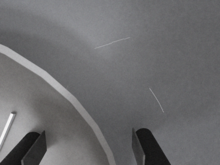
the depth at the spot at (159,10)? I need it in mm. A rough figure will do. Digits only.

96

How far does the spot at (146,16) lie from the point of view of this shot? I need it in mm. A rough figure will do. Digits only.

96

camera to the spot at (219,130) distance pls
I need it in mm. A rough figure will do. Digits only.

120

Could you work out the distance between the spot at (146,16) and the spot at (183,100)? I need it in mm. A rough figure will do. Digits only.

66

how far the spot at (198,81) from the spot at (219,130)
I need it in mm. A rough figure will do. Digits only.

47

